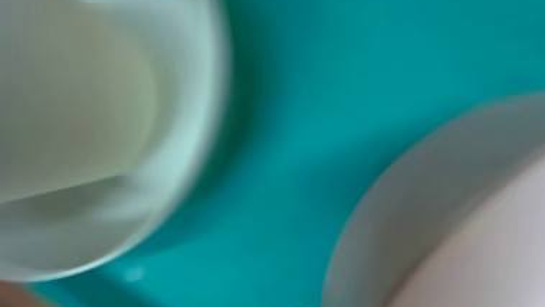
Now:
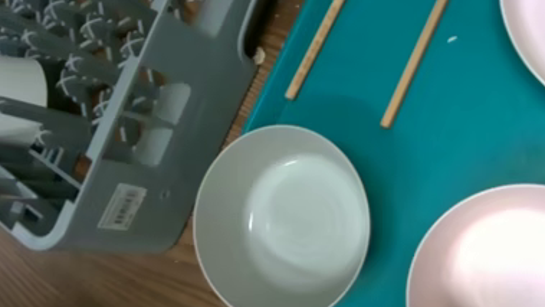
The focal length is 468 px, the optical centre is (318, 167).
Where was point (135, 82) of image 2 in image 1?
out of view
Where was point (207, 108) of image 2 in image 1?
out of view
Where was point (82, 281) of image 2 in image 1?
out of view
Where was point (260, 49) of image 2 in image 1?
out of view
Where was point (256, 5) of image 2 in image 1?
out of view
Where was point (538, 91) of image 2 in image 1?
out of view
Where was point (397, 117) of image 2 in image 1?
out of view
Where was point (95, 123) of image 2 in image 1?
out of view
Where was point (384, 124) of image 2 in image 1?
out of view
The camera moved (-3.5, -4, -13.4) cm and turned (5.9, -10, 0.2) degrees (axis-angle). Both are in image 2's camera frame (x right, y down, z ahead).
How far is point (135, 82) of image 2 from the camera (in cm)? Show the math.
In image 1: out of view, so can't triangulate
Depth ≈ 28.4 cm
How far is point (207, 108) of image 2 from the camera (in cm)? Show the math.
In image 1: out of view, so can't triangulate
Depth ≈ 33.3 cm
